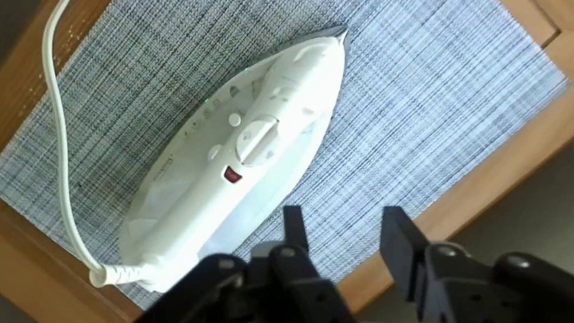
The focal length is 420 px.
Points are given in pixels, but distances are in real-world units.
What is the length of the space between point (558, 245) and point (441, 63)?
0.20 meters

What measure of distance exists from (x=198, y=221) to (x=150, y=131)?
14.7 centimetres

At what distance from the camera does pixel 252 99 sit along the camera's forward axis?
1.045 ft

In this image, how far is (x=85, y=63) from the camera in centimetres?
36.7

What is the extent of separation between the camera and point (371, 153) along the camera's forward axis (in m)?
0.39

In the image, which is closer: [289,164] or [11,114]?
[289,164]

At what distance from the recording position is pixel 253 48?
1.187 ft

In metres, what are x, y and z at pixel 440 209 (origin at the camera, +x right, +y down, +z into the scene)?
(0.145, 0.045, 0.399)

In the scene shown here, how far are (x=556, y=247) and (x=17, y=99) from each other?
51.1 cm

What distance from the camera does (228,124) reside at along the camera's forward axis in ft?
1.07

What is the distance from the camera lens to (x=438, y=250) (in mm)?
130

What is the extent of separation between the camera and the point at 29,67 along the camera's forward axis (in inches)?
14.52

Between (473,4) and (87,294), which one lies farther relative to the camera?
(87,294)

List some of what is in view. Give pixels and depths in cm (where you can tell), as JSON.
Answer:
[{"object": "white pressing iron", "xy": [243, 150], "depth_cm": 25.7}, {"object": "thin cord", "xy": [60, 144]}, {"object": "woven grey mat", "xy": [413, 81], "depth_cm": 36.8}]

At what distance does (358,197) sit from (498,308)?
30.5 centimetres

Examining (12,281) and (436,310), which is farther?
(12,281)

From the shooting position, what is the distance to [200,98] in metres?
0.37

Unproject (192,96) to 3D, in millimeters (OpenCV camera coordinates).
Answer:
(-85, -58, 374)
